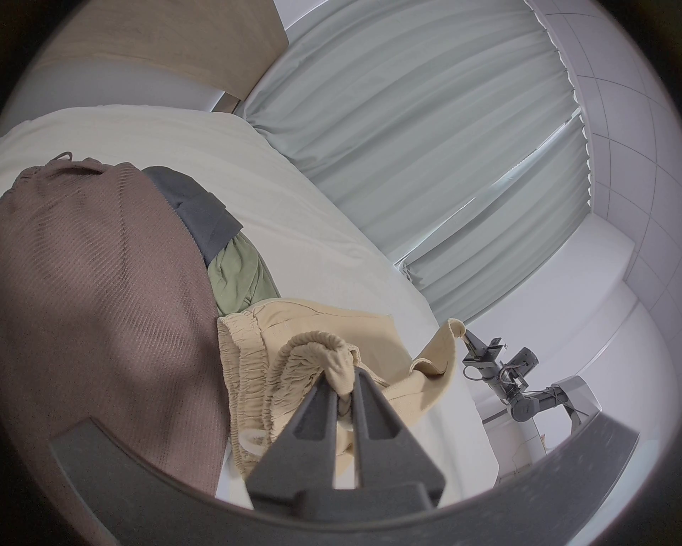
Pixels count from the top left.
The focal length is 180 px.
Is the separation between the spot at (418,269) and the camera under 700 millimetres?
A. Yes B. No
B.
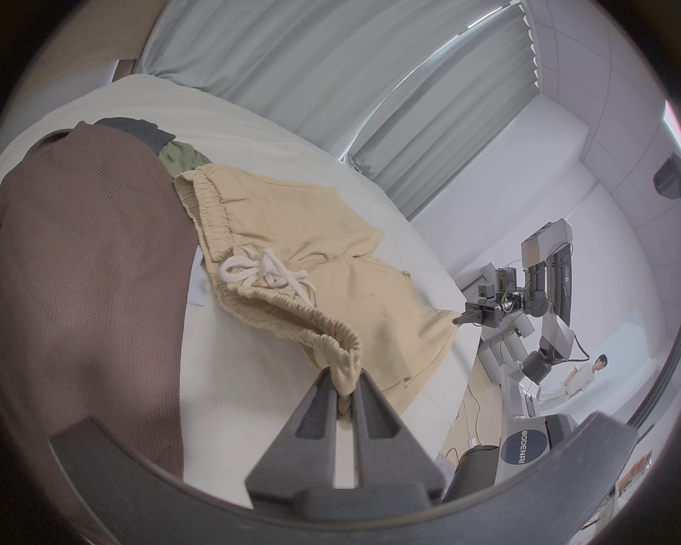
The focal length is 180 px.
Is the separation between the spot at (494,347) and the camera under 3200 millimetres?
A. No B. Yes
B.
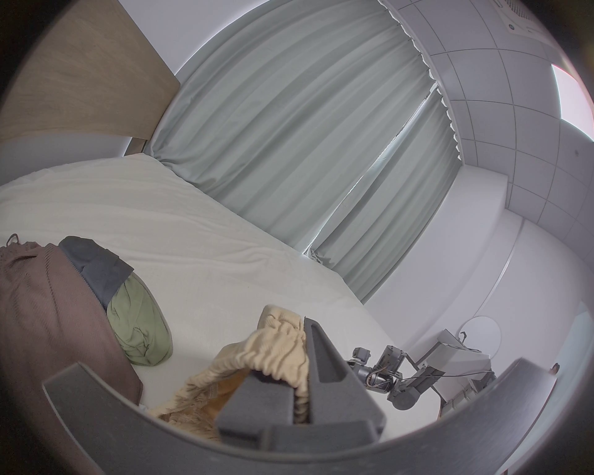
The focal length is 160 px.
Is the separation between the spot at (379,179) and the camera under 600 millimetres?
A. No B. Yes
A.
